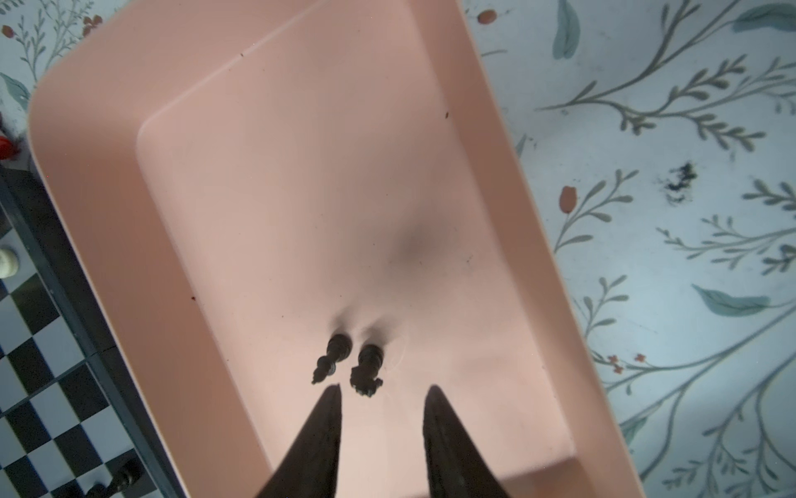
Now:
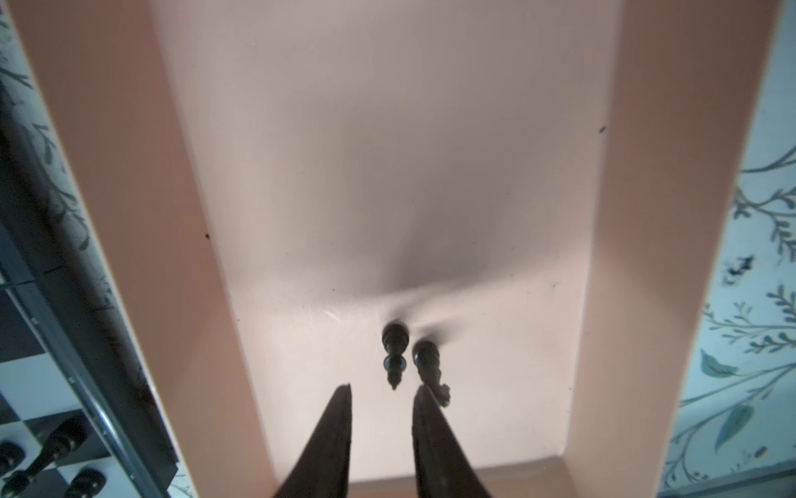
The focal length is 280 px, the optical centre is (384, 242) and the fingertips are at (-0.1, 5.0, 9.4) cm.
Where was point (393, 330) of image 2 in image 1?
[336, 340]
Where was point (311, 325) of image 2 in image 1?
[276, 350]
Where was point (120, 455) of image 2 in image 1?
[162, 489]
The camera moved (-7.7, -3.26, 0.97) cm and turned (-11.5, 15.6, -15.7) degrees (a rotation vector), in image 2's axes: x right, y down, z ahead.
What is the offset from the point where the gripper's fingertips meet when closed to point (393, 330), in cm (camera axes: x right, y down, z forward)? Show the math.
In image 1: (336, 340)
Lens distortion: small
With the camera's turn undone = (336, 340) rotated by (11.5, -15.6, 15.7) degrees = (237, 259)
Shift in x = 237 - 393 = -156 px
Pixels from centre = 237 - 384 = -147 px
Depth = (focal length * move right - pixels from centre * move ahead) / shift = (280 * (-7.7) - (-147) * 0.97) / (-156) = (-2156 - (-142.59)) / (-156) = -2013.41 / (-156) = 12.9 cm
Right of the camera ~ 0.4 cm
Down from the camera ~ 3.8 cm
Offset = (right, down, depth) - fingertips = (0.4, 3.8, 12.9) - (-0.1, 5.0, 9.4) = (0.5, -1.2, 3.5) cm
Between the fingers? no
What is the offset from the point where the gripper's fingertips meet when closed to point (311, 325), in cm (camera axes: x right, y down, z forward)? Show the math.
In image 1: (276, 350)
Lens distortion: small
With the camera's turn undone = (276, 350) rotated by (11.5, -15.6, 15.7) degrees = (162, 255)
Shift in x = 162 - 311 = -149 px
Pixels from centre = 162 - 384 = -222 px
Depth = (focal length * move right - pixels from centre * move ahead) / shift = (280 * (-7.7) - (-222) * 0.97) / (-149) = (-2156 - (-215.34)) / (-149) = -1940.66 / (-149) = 13.0 cm
Right of the camera ~ -3.4 cm
Down from the camera ~ 3.6 cm
Offset = (right, down, depth) - fingertips = (-3.4, 3.6, 13.0) - (-0.1, 5.0, 9.4) = (-3.3, -1.4, 3.6) cm
Between the fingers? no
